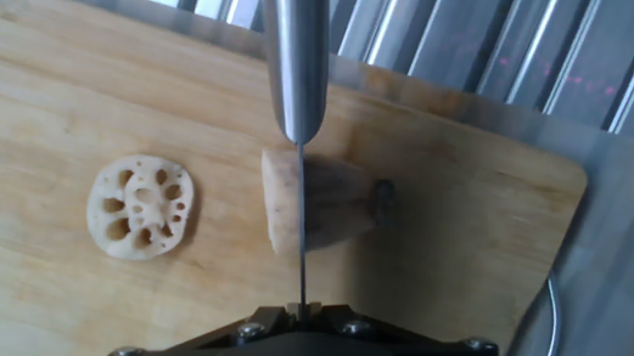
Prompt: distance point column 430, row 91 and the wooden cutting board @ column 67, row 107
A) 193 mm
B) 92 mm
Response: A

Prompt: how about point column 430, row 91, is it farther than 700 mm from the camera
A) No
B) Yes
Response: A

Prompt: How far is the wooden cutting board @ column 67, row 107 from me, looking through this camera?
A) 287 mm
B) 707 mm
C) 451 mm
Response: A

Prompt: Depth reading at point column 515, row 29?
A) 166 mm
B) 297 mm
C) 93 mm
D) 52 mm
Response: B

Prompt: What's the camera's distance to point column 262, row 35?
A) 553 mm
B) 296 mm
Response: B

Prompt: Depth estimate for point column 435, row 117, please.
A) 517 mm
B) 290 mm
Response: B

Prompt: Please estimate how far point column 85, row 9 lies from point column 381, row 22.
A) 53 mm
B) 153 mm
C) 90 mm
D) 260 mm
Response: B

